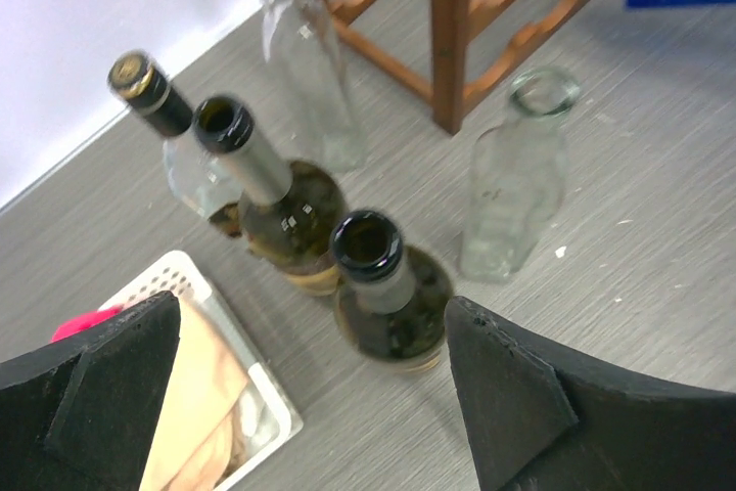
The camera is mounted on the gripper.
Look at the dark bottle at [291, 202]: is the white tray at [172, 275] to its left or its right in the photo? Left.
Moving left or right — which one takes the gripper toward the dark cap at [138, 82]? Left.
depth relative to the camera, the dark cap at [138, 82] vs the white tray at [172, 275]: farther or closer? Closer.
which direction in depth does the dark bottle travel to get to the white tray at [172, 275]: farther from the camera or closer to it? Farther.
